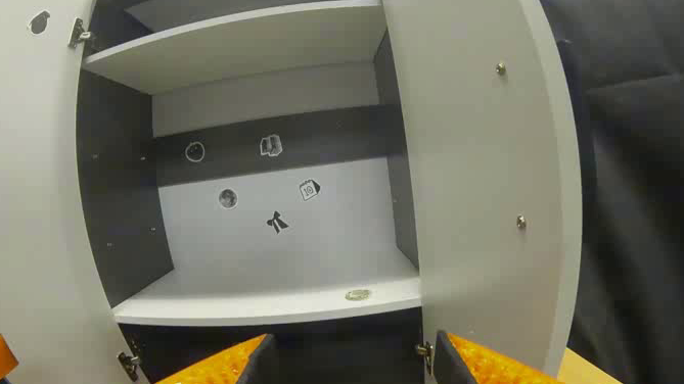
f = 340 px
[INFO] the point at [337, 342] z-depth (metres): 0.551
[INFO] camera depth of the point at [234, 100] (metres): 0.634
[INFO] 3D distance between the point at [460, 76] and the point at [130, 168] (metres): 0.571
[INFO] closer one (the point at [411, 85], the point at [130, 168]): point at [411, 85]
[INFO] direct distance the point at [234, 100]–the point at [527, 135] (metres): 0.613
